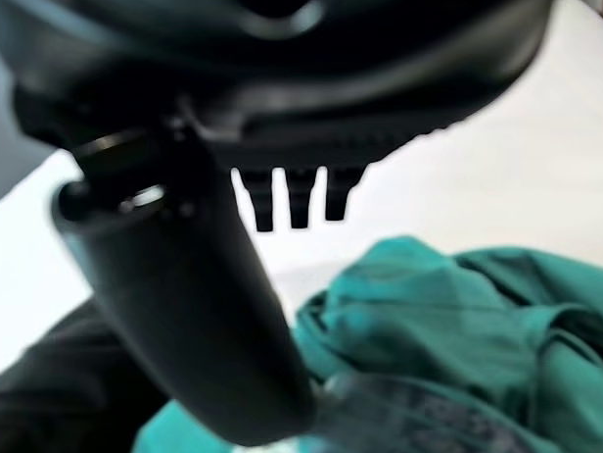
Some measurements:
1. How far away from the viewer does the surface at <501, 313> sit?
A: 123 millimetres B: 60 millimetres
A
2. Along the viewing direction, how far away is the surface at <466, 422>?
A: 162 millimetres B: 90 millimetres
B
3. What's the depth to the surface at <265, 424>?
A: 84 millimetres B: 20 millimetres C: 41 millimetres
A
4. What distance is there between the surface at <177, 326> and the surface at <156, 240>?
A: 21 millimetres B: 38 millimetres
A
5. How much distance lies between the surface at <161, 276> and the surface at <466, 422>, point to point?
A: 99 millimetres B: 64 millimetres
A
